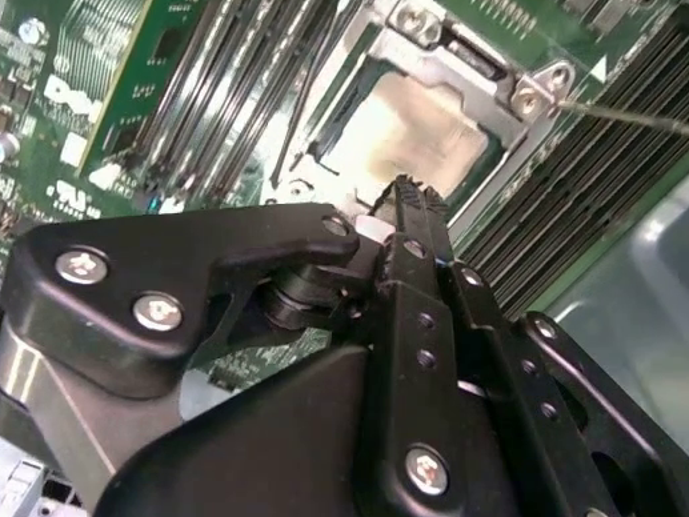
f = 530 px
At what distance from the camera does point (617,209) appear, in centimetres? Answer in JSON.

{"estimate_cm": 18.8}

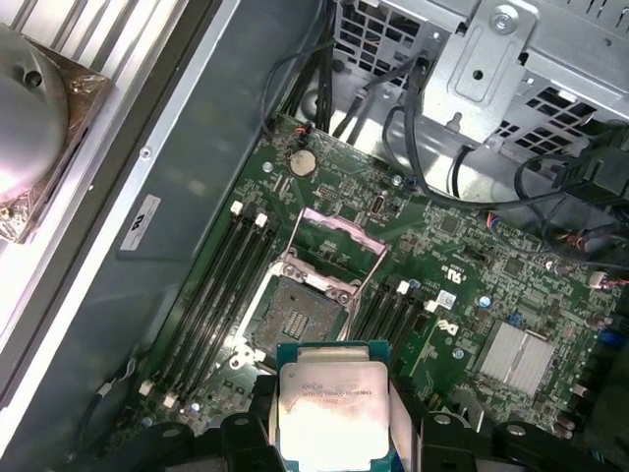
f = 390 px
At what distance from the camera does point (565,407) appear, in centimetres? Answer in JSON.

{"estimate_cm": 29.2}

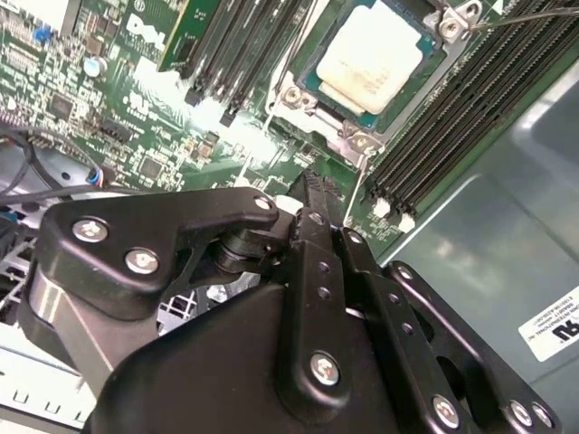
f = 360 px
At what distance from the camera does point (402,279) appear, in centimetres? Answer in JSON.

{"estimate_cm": 11.4}

